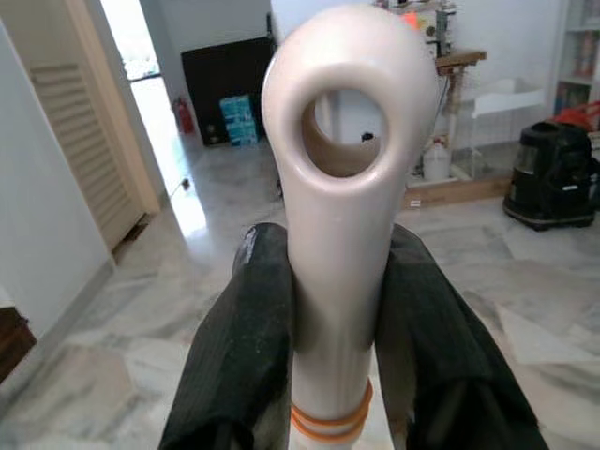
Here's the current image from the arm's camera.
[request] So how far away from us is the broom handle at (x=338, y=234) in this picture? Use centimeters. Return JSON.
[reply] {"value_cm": 6.6}
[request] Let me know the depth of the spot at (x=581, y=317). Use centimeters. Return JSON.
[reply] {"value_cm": 107.7}
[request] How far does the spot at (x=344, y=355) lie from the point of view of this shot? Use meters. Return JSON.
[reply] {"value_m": 0.086}
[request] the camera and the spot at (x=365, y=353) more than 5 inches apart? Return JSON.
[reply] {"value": false}
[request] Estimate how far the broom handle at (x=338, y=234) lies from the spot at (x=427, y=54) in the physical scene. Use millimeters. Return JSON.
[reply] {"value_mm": 40}
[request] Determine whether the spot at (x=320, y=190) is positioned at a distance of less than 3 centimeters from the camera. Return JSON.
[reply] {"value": false}
